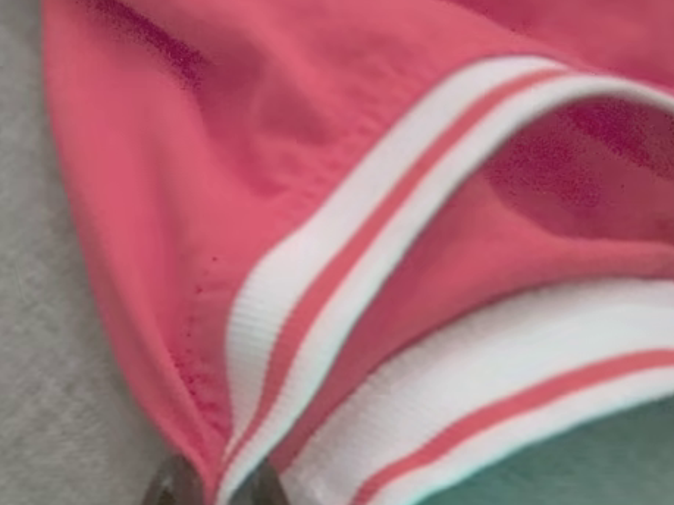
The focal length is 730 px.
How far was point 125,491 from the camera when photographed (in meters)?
0.10

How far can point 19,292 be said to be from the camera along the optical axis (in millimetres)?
114

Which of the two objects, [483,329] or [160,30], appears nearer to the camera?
[483,329]

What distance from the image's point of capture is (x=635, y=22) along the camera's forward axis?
149 mm

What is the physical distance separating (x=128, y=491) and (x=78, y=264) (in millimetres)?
41

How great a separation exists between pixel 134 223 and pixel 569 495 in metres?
0.08

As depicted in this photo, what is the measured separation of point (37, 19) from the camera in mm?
150

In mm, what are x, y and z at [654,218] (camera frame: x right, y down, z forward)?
(51, -5, 132)

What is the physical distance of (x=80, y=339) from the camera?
11.2cm

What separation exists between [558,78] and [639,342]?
4.1 cm

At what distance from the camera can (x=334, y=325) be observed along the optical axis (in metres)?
0.10

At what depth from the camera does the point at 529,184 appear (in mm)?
129

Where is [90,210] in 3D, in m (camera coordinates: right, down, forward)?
(-0.038, -0.007, 0.113)

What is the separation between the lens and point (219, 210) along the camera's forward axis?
4.38 inches

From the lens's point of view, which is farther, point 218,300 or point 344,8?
point 344,8

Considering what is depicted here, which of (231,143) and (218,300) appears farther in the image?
(231,143)

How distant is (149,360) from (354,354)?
2.9 centimetres

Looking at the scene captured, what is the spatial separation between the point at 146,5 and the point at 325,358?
75mm

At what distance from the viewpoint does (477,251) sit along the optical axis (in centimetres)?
11.2

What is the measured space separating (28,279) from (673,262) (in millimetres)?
102

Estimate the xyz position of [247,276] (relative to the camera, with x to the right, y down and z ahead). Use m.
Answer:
(-0.012, 0.003, 0.101)
